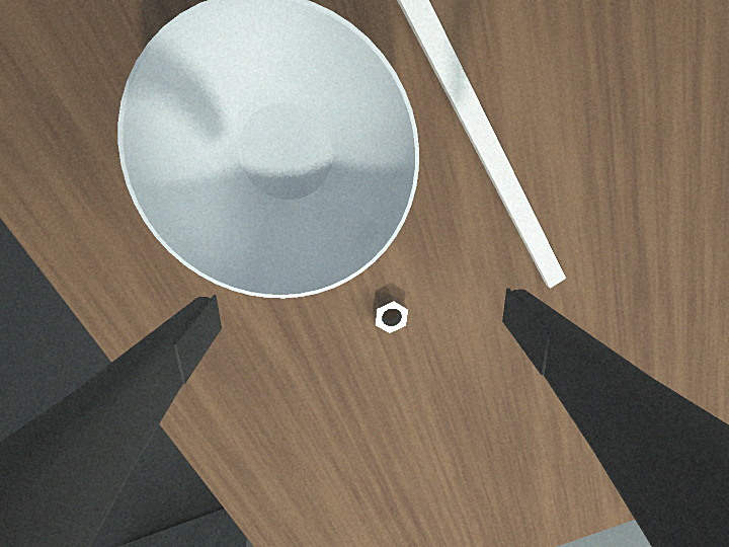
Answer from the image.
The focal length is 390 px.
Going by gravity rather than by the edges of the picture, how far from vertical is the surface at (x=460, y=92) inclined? 90 deg
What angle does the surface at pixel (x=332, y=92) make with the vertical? 42 deg
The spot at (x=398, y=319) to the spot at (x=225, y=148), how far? 139 millimetres
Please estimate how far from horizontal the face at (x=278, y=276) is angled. 73 deg
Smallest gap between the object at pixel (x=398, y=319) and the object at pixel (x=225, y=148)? 56 millimetres
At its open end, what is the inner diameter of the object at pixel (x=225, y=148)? 112 millimetres
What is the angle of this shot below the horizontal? 67 deg
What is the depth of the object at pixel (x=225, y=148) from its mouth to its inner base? 55 millimetres
